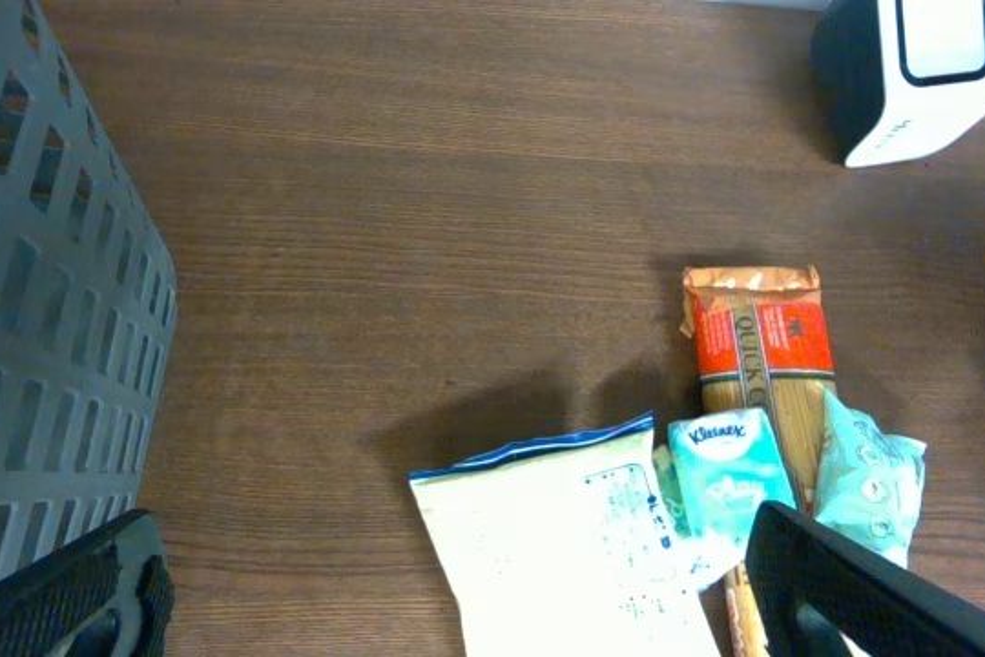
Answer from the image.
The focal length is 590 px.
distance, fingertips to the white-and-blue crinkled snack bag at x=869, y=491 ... 30.9 cm
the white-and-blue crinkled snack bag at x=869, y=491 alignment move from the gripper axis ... right 21.7 cm / down 14.0 cm
